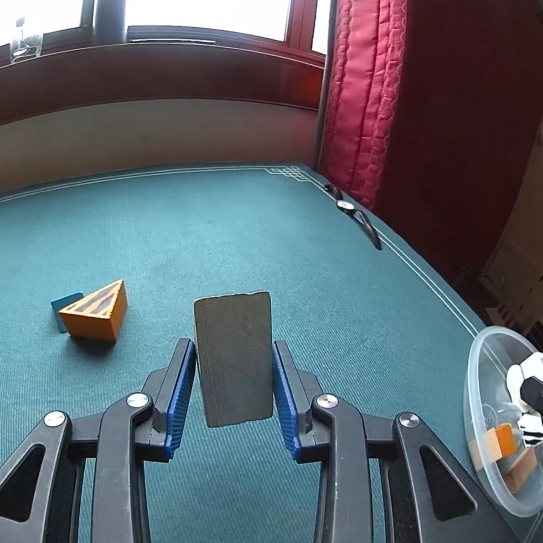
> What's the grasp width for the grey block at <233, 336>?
29 millimetres.
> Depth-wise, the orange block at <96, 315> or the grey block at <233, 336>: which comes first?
The grey block.
